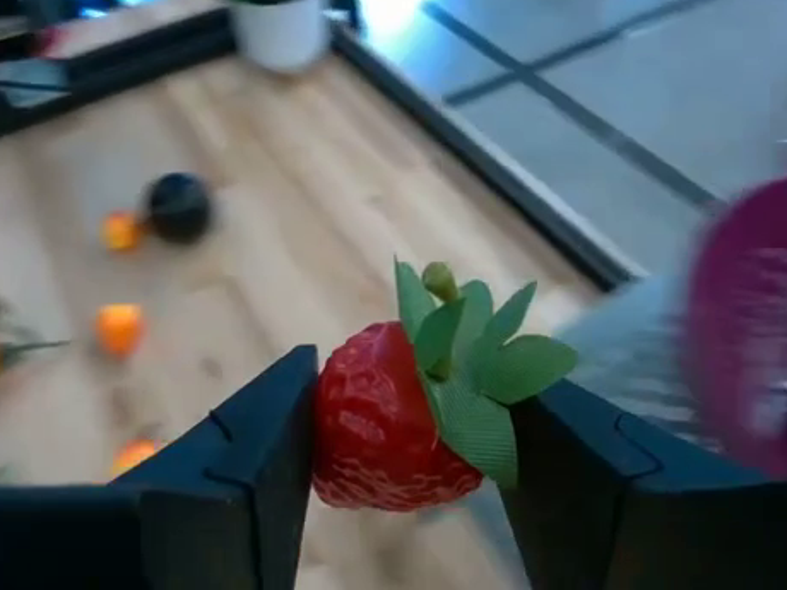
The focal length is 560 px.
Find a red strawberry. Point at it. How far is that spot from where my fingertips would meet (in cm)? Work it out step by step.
Where the fingertips would meet: pixel (410, 373), depth ≈ 10.9 cm
Red strawberry: pixel (387, 467), depth ≈ 8.8 cm
Forward = object depth - fingertip depth = 8.8 - 10.9 = -2.1 cm
Right of the fingertips ≈ -0.6 cm
Down from the fingertips ≈ 1.1 cm
Total distance = √(forward² + right² + down²) = √((-2.1)² + (-0.6)² + 1.1²) = 2.4 cm
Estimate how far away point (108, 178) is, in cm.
52.5
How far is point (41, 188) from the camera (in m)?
0.521
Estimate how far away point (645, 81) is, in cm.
195.9
